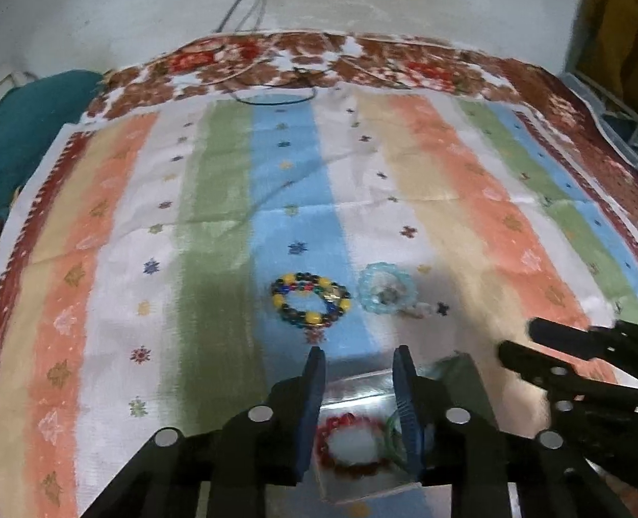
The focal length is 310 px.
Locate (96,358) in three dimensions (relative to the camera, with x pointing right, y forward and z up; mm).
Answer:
(-250, 268, -101)

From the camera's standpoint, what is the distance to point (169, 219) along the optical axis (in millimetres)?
396

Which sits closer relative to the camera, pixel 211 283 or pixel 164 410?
pixel 164 410

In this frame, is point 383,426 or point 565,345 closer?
point 565,345

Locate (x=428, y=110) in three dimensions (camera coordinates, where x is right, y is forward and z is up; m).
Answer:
(0.242, 0.636, 0.348)

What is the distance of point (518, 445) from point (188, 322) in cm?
31.2

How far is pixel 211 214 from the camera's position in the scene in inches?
15.98

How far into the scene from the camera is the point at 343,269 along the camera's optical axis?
0.356 metres

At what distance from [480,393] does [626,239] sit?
592 mm

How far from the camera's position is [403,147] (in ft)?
1.713

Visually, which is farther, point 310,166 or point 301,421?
point 310,166

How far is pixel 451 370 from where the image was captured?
0.234 meters

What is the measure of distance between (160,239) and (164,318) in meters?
0.118

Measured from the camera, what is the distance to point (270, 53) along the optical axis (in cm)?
75.7

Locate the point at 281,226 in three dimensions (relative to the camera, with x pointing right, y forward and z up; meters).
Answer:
(-0.048, 0.396, 0.042)

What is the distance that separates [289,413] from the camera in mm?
82

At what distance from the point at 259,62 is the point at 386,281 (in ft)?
2.384

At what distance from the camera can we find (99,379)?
0.254 metres

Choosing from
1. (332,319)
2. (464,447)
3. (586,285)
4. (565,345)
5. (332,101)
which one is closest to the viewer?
(464,447)

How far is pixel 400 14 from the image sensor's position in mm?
749

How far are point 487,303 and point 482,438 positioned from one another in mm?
309

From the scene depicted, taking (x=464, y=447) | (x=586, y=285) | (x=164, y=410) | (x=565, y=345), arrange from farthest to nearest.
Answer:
(x=586, y=285), (x=164, y=410), (x=565, y=345), (x=464, y=447)

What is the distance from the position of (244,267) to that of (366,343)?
0.528ft
